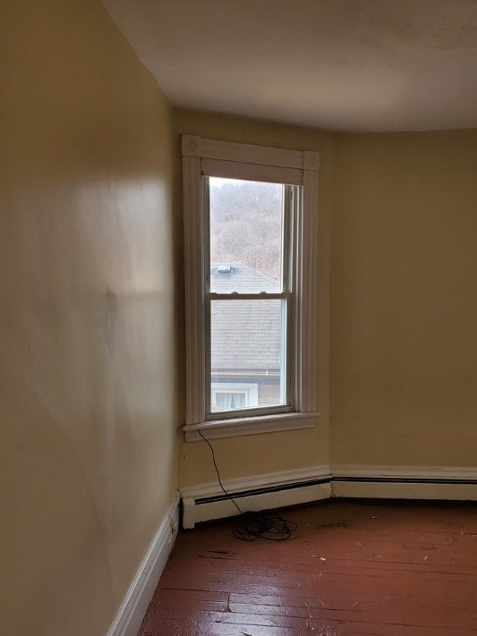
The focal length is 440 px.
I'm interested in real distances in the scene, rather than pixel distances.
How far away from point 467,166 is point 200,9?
2013 millimetres

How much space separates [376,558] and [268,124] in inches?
95.2

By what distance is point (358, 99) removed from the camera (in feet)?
7.16

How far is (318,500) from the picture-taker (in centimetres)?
279

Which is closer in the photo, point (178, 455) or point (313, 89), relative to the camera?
point (313, 89)

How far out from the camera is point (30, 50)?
0.98m

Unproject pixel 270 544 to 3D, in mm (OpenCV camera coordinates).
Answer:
(173, 1219, 2333)

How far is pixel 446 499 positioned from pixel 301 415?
3.64 ft

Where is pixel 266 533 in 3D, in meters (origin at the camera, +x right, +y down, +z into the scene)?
(0.16, 1.21, 2.44)

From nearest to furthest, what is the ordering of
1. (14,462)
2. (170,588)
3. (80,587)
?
(14,462) → (80,587) → (170,588)

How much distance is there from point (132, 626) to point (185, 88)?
2307mm

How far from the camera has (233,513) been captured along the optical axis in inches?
101

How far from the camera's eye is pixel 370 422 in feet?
9.27

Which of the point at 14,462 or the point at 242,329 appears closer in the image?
the point at 14,462

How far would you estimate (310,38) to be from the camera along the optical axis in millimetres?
1602

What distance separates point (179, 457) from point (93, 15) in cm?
207

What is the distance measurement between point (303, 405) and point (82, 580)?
1.70m

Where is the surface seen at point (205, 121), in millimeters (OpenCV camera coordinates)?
(-182, -1077, 2394)

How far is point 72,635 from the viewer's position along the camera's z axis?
1.19 metres

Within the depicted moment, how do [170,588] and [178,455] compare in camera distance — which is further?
[178,455]

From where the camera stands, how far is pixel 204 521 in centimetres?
251

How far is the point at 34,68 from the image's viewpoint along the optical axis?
39.3 inches

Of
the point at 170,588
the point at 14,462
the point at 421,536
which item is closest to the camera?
the point at 14,462
